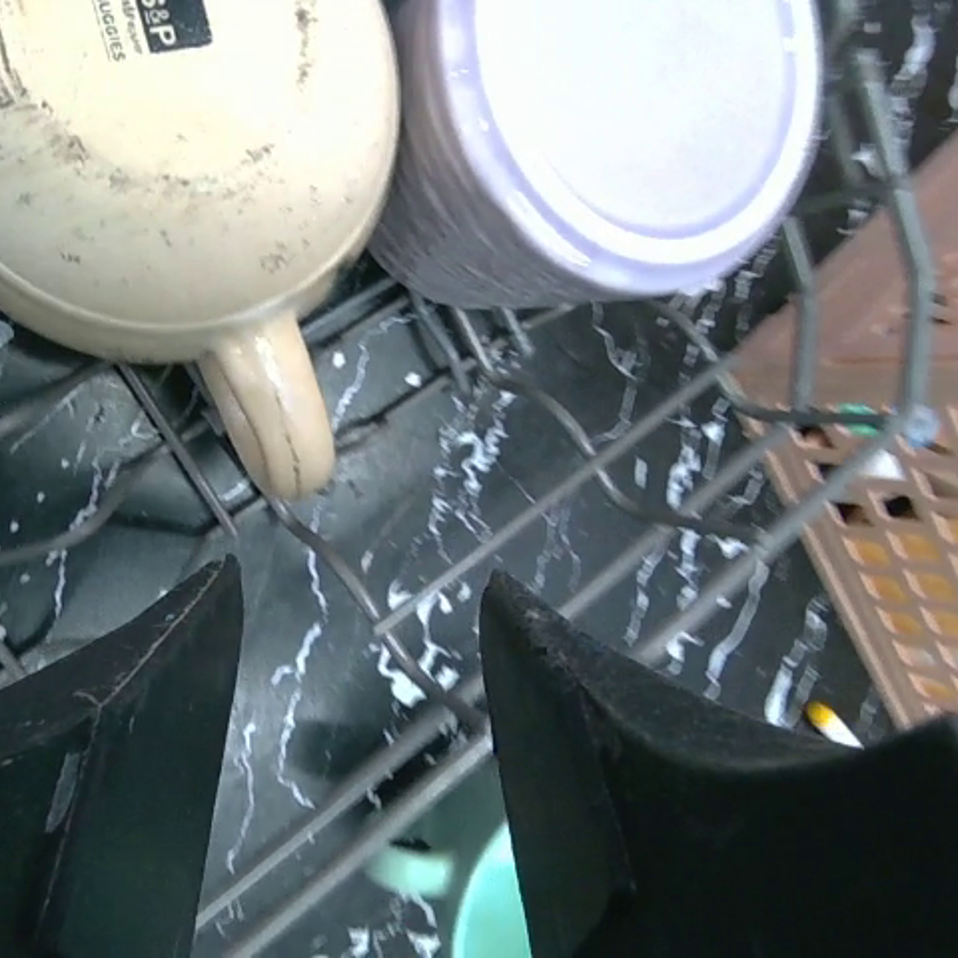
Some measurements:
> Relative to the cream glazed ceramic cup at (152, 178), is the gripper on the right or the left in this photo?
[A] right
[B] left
A
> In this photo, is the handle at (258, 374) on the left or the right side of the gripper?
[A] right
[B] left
B
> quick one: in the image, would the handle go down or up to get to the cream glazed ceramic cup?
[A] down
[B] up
B
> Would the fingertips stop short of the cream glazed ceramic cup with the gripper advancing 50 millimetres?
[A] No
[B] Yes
A
